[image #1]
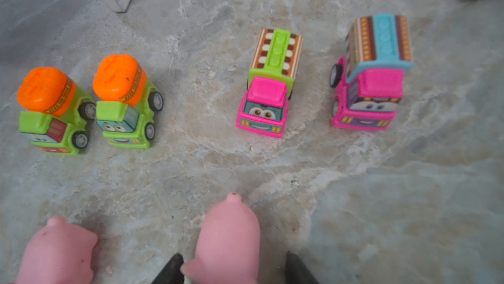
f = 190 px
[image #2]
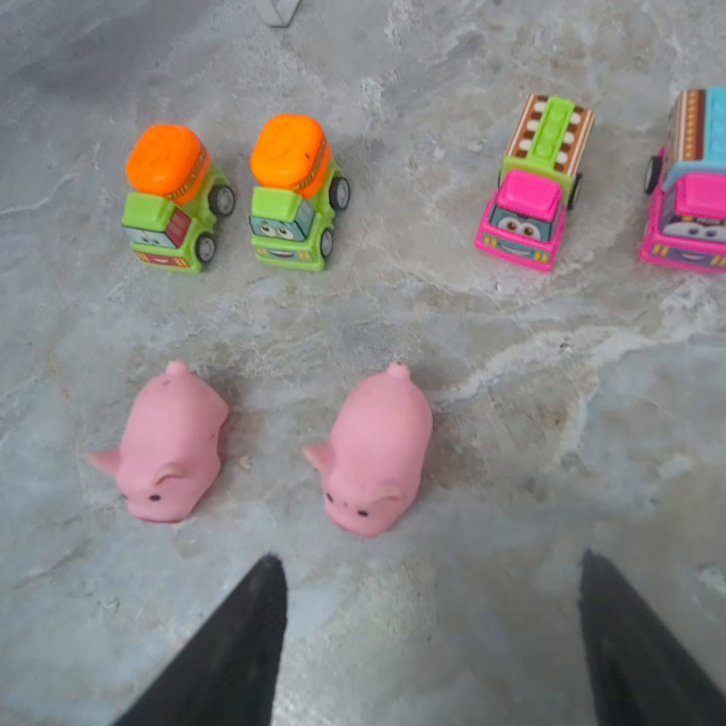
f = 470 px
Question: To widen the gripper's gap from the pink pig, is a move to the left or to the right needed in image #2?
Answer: Right.

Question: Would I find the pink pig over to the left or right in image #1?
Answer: Left.

